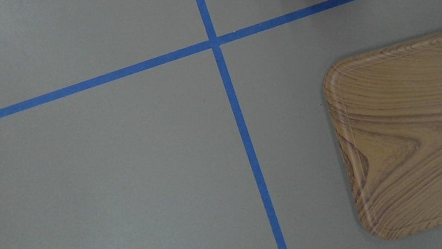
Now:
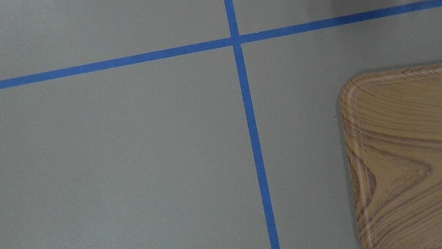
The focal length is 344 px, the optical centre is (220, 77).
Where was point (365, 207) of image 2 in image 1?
[361, 188]
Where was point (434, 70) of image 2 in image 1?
[411, 47]
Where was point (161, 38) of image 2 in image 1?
[139, 50]
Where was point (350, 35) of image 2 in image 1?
[326, 23]
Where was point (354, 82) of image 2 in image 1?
[335, 69]
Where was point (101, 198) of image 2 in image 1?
[101, 216]
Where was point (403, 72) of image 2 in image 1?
[382, 52]
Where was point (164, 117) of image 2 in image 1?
[153, 128]
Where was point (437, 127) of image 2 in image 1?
[420, 102]
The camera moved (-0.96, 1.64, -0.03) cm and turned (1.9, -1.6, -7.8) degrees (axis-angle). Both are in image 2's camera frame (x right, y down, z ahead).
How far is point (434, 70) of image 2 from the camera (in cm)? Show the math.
In image 1: (411, 47)
Lens distortion: small
Corrected for the turn = (411, 47) rotated by (-1.9, 1.6, 7.8) degrees = (425, 85)
Disparity in y = 85 - 70 = 15 px
Pixels from centre = 85 - 77 = 8 px
Depth = (focal length * move down - pixels from centre * move ahead) / disparity = (344 * 1.64 - 8 * (-0.03)) / 15 = (564.16 - (-0.24)) / 15 = 564.4 / 15 = 37.6 cm
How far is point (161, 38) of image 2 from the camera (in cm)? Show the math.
In image 1: (139, 50)
Lens distortion: small
Corrected for the turn = (139, 50) rotated by (-1.9, 1.6, 7.8) degrees = (153, 52)
Disparity in y = 52 - 38 = 14 px
Pixels from centre = 52 - 77 = -25 px
Depth = (focal length * move down - pixels from centre * move ahead) / disparity = (344 * 1.64 - (-25) * (-0.03)) / 14 = (564.16 - 0.75) / 14 = 563.41 / 14 = 40.2 cm
